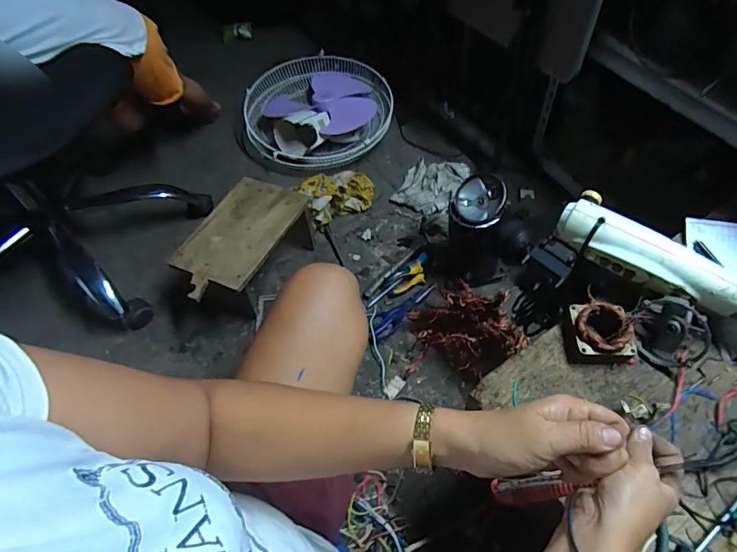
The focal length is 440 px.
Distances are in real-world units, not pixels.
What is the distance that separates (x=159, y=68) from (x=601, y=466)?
1.097 m

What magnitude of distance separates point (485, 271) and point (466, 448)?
765 mm

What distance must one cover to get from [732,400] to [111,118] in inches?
52.94

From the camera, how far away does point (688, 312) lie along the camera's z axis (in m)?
0.530

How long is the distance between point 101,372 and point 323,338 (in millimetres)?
311

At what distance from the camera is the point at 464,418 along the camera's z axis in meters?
0.339

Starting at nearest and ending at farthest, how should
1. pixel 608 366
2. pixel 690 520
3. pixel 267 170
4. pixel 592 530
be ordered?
pixel 592 530 → pixel 690 520 → pixel 608 366 → pixel 267 170

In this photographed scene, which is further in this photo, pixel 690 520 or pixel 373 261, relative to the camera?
pixel 373 261

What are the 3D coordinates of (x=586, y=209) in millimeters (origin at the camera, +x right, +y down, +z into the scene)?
(310, -95, 600)

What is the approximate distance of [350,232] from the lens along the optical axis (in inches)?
45.93

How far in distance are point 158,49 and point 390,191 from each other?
611 mm

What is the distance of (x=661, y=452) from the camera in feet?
1.194

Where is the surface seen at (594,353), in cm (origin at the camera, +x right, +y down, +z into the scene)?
(29.0, 10.0, 54.2)

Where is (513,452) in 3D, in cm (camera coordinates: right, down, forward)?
(10.3, 12.4, 30.3)

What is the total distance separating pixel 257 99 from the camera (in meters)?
1.394

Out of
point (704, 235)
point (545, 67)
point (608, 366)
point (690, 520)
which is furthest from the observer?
point (545, 67)

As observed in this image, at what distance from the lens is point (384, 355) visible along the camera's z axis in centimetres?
97.0

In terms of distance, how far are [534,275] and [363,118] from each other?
2.215 feet

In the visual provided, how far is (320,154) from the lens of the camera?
1.301 meters

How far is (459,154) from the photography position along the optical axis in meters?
1.327

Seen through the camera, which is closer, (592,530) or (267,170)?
(592,530)

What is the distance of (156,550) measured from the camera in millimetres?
238

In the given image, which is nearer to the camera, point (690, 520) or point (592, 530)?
point (592, 530)
